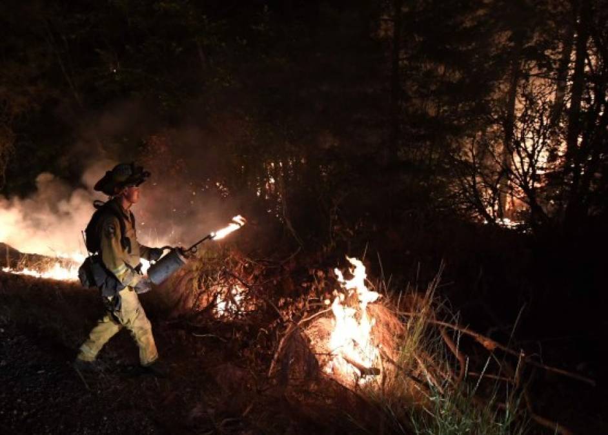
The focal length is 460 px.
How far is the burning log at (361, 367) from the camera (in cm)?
444.9
